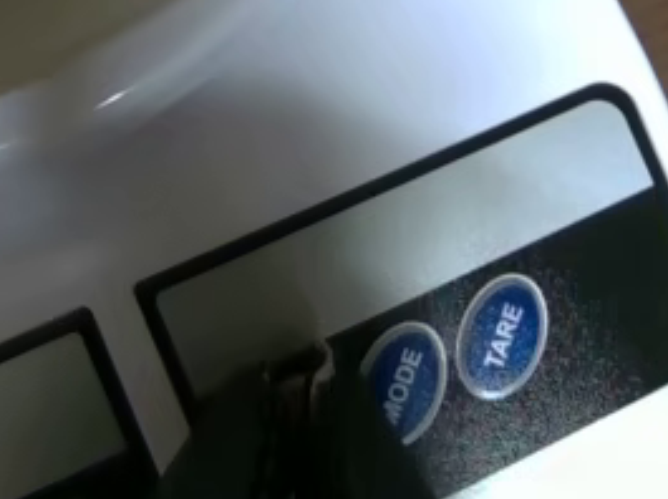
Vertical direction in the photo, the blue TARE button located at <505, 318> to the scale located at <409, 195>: up.
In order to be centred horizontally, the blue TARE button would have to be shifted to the left.
